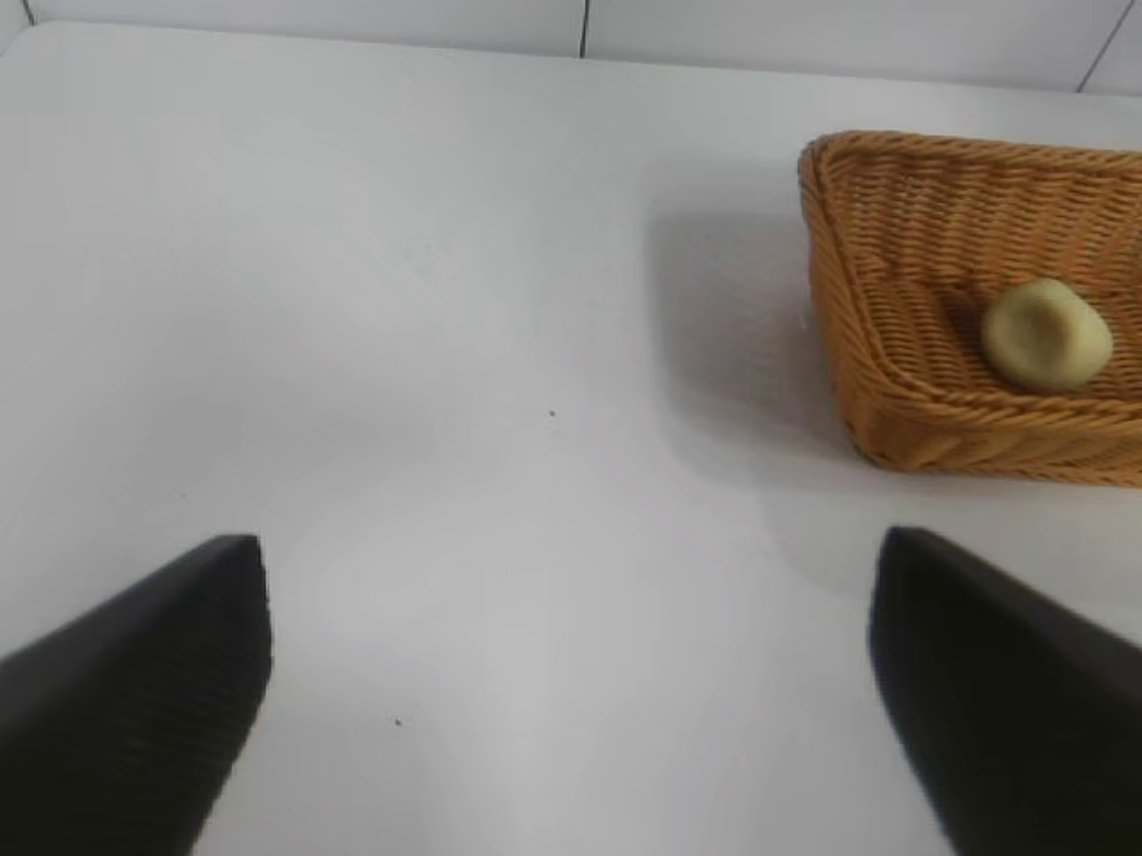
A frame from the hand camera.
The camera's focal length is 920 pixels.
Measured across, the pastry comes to 63mm.
